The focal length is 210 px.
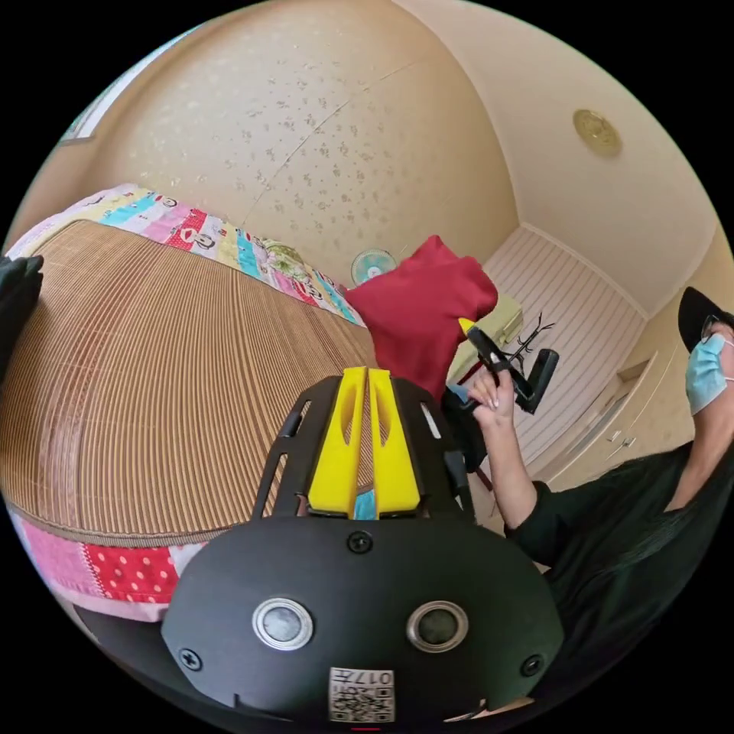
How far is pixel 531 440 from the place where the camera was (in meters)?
2.172

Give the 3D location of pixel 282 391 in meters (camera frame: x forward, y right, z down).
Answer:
(0.446, -0.189, 0.039)

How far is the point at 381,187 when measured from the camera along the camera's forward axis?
134.4cm

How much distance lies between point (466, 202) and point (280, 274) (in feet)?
7.064

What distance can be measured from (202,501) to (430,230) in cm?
244.0

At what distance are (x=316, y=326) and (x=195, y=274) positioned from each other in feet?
1.662

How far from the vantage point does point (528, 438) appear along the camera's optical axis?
2.196 meters

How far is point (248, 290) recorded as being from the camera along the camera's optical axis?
663mm

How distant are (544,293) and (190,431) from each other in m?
3.481

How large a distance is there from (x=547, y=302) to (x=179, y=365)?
3435 mm

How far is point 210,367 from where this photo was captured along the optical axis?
0.341 meters

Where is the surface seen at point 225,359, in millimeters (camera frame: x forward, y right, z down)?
(384, -294, -29)

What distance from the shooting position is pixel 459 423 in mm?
713

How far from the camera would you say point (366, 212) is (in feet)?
4.775

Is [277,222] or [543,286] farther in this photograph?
[543,286]

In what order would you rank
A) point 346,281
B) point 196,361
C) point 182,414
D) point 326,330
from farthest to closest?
point 346,281 → point 326,330 → point 196,361 → point 182,414

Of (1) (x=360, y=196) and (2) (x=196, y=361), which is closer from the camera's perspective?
(2) (x=196, y=361)

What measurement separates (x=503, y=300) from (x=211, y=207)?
290.5 cm

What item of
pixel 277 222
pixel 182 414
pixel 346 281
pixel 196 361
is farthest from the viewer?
pixel 346 281

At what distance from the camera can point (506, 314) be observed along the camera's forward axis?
214.1 centimetres

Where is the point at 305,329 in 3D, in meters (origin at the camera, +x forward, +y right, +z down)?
(0.784, -0.242, -0.166)

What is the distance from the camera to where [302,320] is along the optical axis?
0.824 m

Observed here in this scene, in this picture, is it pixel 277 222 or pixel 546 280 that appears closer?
pixel 277 222
